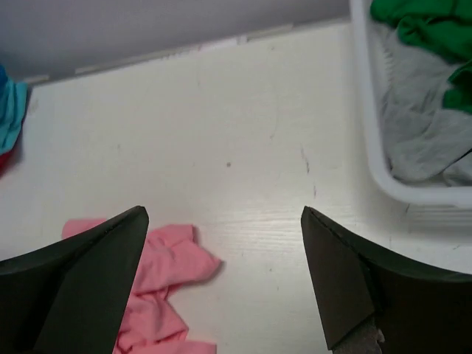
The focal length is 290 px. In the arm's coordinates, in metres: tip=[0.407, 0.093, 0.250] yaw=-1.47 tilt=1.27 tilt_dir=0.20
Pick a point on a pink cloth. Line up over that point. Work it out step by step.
Pink cloth: at (172, 261)
Spot straight below the gripper: (289, 260)
Offset right in the picture ~ -0.140 m
Offset up in the picture ~ -0.001 m
Picture right, in the arm's axes = (cos(yaw), sin(yaw)) = (cos(-1.47), sin(-1.47)) = (0.101, -0.995)
Picture up, in the arm's axes = (-sin(yaw), cos(yaw)) = (0.995, 0.101)
Move = offset right * picture right + offset up * picture up = -0.140 * (0.101, -0.995) + (-0.001) * (0.995, 0.101) = (-0.015, 0.139) m
Goal = tip + move = (0.407, 0.093) + (-0.015, 0.139) = (0.392, 0.232) m
Distance to move = sqrt((-0.015)**2 + 0.139**2) = 0.140 m
Lined up before moving (within 0.02 m)? 0.140 >= 0.02, so no
